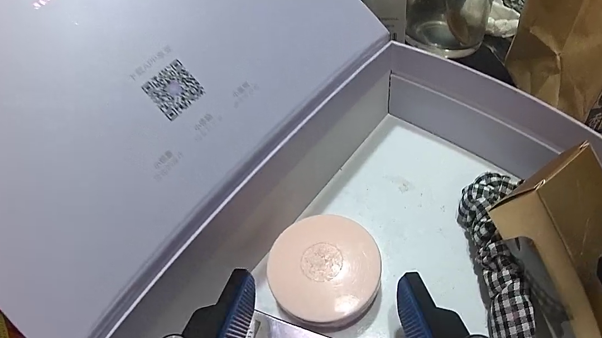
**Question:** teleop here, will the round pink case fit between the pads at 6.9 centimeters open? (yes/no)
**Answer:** Yes

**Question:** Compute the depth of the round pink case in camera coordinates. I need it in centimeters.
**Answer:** 14.5 centimeters from the camera.

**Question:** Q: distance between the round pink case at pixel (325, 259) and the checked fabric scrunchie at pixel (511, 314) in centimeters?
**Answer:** It comes to 8.6 centimeters.

